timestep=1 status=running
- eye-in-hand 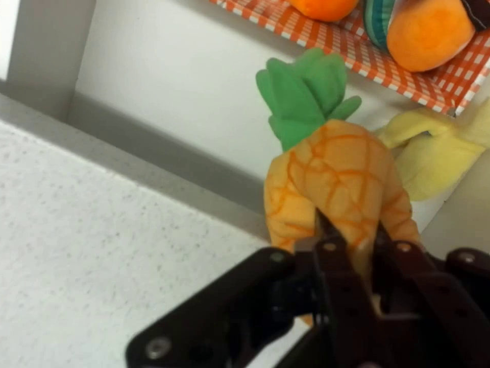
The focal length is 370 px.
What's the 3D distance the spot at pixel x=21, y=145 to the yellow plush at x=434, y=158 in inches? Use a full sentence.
Measured point to point, the spot at pixel x=21, y=145 and the yellow plush at x=434, y=158 are 11.0 in apart.
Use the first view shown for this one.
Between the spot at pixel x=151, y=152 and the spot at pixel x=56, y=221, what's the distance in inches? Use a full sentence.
From the spot at pixel x=151, y=152 to the spot at pixel x=56, y=221 it is 6.3 in.
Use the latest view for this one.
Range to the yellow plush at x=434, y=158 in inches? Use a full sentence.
The yellow plush at x=434, y=158 lies at roughly 11.2 in from the camera.
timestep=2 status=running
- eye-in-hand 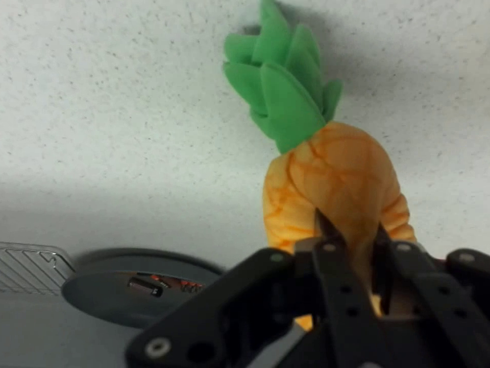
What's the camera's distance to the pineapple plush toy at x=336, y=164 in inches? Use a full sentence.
Measured from the camera, the pineapple plush toy at x=336, y=164 is 5.9 in away.
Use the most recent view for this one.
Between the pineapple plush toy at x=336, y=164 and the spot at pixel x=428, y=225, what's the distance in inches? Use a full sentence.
The spot at pixel x=428, y=225 lies at a distance from the pineapple plush toy at x=336, y=164 of about 10.7 in.
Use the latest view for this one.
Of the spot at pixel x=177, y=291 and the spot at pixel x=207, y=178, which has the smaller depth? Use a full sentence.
Comparing the spot at pixel x=177, y=291 with the spot at pixel x=207, y=178, the nearer to the camera is the spot at pixel x=207, y=178.
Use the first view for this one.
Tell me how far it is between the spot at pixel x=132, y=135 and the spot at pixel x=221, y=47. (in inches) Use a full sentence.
Between the spot at pixel x=132, y=135 and the spot at pixel x=221, y=47, the distance is 4.9 in.
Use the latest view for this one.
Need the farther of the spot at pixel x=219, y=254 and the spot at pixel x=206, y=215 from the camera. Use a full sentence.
Seen from the camera, of the spot at pixel x=219, y=254 and the spot at pixel x=206, y=215 the further one is the spot at pixel x=219, y=254.
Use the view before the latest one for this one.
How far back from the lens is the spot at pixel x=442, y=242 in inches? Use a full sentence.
Seen from the camera, the spot at pixel x=442, y=242 lies at a depth of 12.8 in.
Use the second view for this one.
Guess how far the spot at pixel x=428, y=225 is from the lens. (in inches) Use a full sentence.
The spot at pixel x=428, y=225 is at a depth of 14.7 in.
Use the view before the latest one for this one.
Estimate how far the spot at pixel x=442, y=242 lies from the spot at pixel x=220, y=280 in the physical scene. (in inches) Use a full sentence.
Taking depth into account, the spot at pixel x=220, y=280 and the spot at pixel x=442, y=242 are 11.2 in apart.
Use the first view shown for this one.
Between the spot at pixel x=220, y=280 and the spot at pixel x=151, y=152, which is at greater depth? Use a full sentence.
From the camera's viewpoint, the farther of the spot at pixel x=220, y=280 and the spot at pixel x=151, y=152 is the spot at pixel x=151, y=152.
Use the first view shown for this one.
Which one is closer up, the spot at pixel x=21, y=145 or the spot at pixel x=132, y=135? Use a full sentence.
Comparing the spot at pixel x=21, y=145 with the spot at pixel x=132, y=135, the nearer to the camera is the spot at pixel x=21, y=145.
